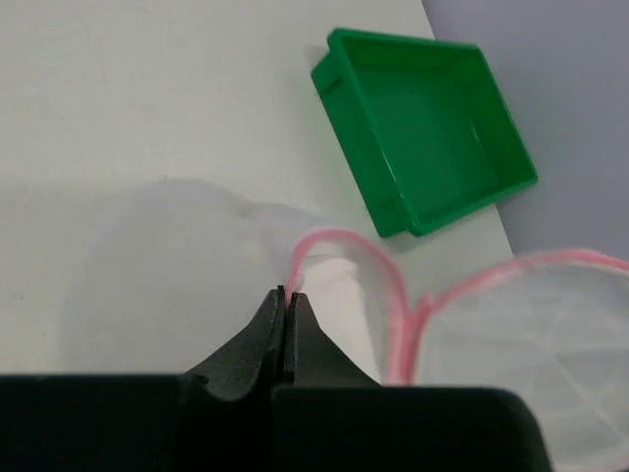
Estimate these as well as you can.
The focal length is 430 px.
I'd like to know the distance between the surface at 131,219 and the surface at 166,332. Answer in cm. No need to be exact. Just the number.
9
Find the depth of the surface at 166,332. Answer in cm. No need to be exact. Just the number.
32
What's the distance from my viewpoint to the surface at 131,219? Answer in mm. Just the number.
328
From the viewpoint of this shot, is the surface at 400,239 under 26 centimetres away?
no
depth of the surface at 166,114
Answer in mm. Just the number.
378
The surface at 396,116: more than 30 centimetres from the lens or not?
yes
